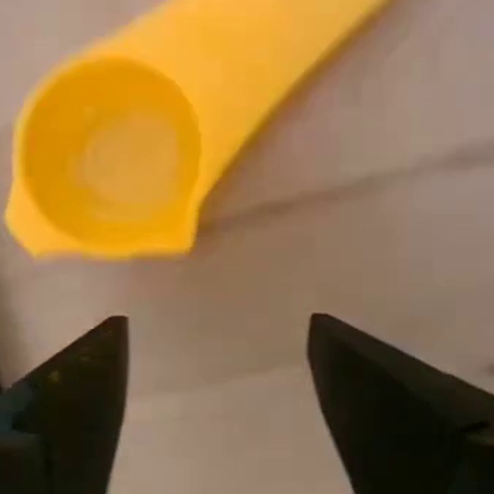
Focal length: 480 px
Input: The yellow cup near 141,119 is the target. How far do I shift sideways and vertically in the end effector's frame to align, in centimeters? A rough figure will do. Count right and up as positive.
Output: (-2, 5)
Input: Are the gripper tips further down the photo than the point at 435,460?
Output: no
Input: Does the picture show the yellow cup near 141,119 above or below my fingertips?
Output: above
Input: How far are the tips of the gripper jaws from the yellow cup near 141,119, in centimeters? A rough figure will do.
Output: 7
